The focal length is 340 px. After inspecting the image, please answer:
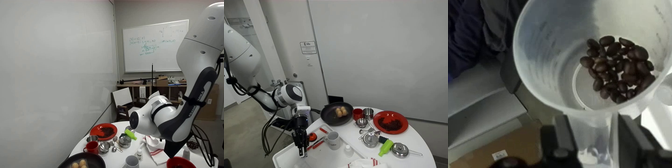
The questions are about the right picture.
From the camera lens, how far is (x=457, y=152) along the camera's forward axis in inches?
103.35

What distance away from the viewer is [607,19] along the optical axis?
208 mm

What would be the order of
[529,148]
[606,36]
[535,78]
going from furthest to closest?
[529,148] > [606,36] > [535,78]

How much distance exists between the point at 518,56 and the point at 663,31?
0.252 ft

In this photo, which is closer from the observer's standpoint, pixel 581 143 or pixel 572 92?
pixel 581 143

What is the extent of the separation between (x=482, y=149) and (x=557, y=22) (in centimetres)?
234.1

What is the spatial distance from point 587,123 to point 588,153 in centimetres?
1.6

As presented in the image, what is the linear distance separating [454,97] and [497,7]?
40.6 cm

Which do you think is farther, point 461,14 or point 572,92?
point 461,14

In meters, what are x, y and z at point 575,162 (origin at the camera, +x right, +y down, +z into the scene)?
(0.005, 0.028, 0.124)

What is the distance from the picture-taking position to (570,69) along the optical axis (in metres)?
0.227

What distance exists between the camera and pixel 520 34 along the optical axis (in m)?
0.185

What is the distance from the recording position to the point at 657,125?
0.516m

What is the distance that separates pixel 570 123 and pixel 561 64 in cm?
6.8

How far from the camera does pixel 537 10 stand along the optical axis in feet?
0.628

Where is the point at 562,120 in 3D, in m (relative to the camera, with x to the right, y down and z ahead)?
(0.001, 0.017, 0.161)

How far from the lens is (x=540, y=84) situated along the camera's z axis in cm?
19.6

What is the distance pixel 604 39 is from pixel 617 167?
86 millimetres

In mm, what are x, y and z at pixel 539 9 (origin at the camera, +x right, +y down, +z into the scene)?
(-12, -41, 192)

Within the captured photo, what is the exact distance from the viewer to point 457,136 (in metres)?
2.489

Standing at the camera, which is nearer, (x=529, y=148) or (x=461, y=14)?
(x=461, y=14)

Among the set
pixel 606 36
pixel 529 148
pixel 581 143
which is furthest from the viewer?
pixel 529 148

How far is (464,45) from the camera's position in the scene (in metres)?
1.166
